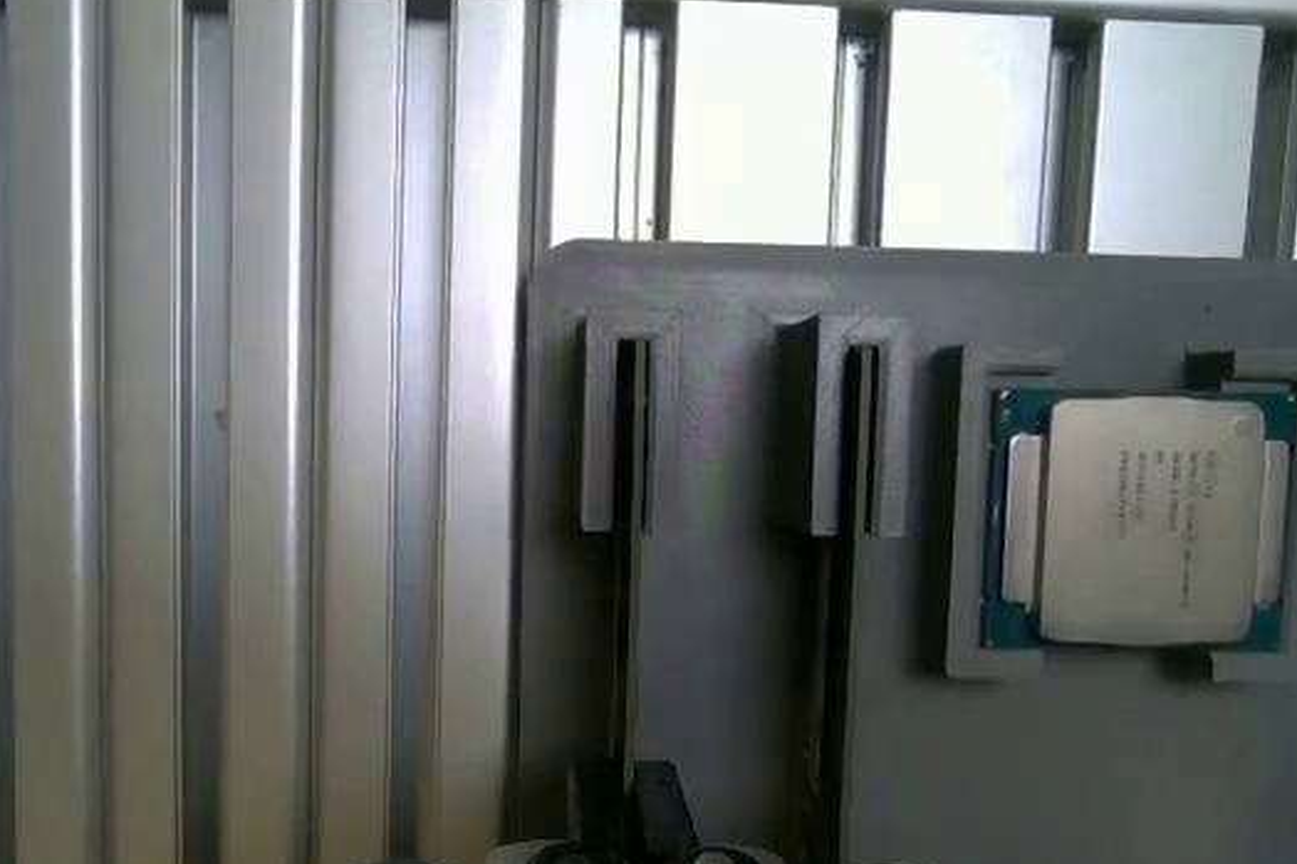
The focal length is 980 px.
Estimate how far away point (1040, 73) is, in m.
0.179
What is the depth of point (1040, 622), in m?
0.164
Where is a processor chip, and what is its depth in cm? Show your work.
Location: (1152, 476)
Endpoints: (1145, 643), (1159, 396)
Span in pixels = √((1159 - 1145)² + (643 - 396)²) = 247 px
Real span ≈ 4.2 cm
Distance from the camera = focal length · real span / span in pixels = 980 · 4.2 / 247 = 16.7 cm
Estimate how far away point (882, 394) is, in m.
0.150
